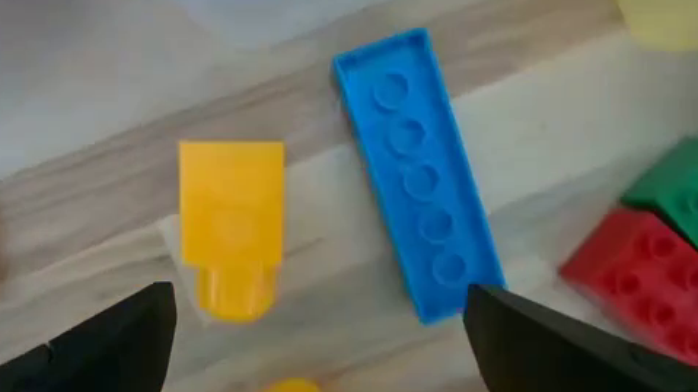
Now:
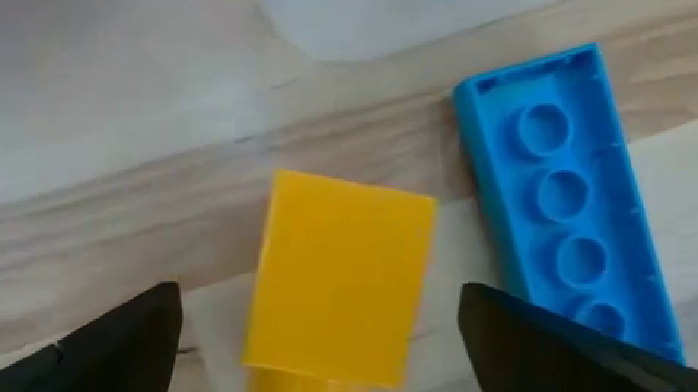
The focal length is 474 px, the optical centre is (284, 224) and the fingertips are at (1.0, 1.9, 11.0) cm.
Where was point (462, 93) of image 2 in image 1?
[334, 68]
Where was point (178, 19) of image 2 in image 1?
[136, 28]
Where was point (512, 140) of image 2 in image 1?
[373, 99]
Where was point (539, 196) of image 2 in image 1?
[391, 137]
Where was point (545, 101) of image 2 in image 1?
[393, 70]
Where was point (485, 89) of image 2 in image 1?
[348, 65]
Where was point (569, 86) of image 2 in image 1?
[409, 58]
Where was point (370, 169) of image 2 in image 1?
[281, 125]
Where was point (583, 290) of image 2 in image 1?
[425, 201]
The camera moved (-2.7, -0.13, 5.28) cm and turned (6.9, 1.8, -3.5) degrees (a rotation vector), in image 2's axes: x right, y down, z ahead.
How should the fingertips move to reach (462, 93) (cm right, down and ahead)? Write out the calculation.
In image 1: (334, 68)
Lens distortion: small
With the camera's turn undone = (334, 68) rotated by (-6.9, -1.8, 3.5) degrees = (325, 132)
Disparity in x = 325 - 462 = -137 px
Pixels from centre = 325 - 284 = 41 px
Depth = (focal length · move right - pixels from centre · move ahead) / disparity = (474 · (-2.7) - 41 · 5.28) / (-137) = (-1279.8 - 216.48) / (-137) = -1496.28 / (-137) = 10.9 cm
Right of the camera = (x - centre x) · depth / focal length = (462 - 284) · 10.9 / 474 = 4.1 cm
Down from the camera = (y - centre y) · depth / focal length = (93 - 224) · 10.9 / 474 = -3.0 cm
From the fingertips = (right, down, depth) - fingertips = (4.1, -3.0, 10.9) - (1.0, 1.9, 11.0) = (3.1, -4.9, -0.1) cm
Is that point where the fingertips would close? no
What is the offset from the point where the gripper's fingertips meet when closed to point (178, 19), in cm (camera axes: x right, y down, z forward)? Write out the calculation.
In image 1: (136, 28)
Lens distortion: small
With the camera's turn undone = (136, 28) rotated by (-6.9, -1.8, 3.5) degrees = (136, 82)
Disparity in y = 82 - 19 = 63 px
Pixels from centre = 82 - 224 = -142 px
Depth = (focal length · move down - pixels from centre · move ahead) / disparity = (474 · (-0.13) - (-142) · 5.28) / 63 = (-61.62 - (-749.76)) / 63 = 688.14 / 63 = 10.9 cm
Right of the camera = (x - centre x) · depth / focal length = (178 - 284) · 10.9 / 474 = -2.4 cm
Down from the camera = (y - centre y) · depth / focal length = (19 - 224) · 10.9 / 474 = -4.7 cm
From the fingertips = (right, down, depth) - fingertips = (-2.4, -4.7, 10.9) - (1.0, 1.9, 11.0) = (-3.4, -6.6, -0.1) cm
Is that point where the fingertips would close? no
